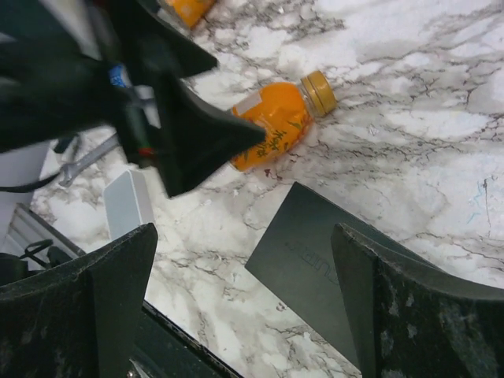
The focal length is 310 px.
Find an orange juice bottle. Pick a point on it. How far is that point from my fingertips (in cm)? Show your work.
Where the fingertips would meet: at (242, 231), depth ≈ 14.9 cm
Orange juice bottle: at (284, 108), depth ≈ 28.1 cm
Ahead = object depth - fingertip depth = 28.1 - 14.9 = 13.2 cm
Right of the fingertips ≈ 3.3 cm
Down from the fingertips ≈ -9.5 cm
Distance = √(ahead² + right² + down²) = √(13.2² + 3.3² + (-9.5)²) = 16.6 cm
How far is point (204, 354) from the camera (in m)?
0.349
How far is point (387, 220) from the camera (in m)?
0.267
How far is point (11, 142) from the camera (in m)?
0.164
